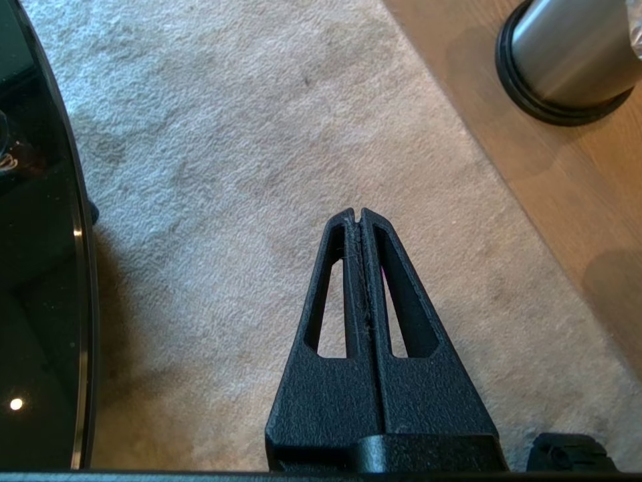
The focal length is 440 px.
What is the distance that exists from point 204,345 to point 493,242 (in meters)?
0.47

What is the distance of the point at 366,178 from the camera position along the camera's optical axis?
693mm

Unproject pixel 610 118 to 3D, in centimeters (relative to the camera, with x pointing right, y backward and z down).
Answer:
(47.5, -71.5, -20.0)

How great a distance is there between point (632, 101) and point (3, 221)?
0.87 metres

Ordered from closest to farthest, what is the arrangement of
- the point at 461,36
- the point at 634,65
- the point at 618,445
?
the point at 634,65 < the point at 618,445 < the point at 461,36

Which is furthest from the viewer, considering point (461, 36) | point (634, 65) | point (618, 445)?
point (461, 36)

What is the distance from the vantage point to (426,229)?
0.68 meters

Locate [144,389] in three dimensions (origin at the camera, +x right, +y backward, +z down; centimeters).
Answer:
(-26.4, -64.3, 22.1)

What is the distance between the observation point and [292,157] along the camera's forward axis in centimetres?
69.5

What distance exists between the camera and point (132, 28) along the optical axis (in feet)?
2.37

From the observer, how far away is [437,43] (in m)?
0.73

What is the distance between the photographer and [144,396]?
0.64 m

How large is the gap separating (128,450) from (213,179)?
42.5cm

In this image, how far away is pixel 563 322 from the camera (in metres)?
0.66

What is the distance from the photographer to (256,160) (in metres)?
0.69

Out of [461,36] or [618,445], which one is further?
[461,36]

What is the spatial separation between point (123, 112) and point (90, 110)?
0.05 m

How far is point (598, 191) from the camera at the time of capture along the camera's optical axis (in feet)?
2.29

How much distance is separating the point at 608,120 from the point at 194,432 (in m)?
0.82

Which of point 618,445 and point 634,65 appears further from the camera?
point 618,445

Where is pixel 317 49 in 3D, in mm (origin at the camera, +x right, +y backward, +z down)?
(-5, -722, -315)

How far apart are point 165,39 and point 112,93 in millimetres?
124

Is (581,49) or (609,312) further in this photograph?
(609,312)
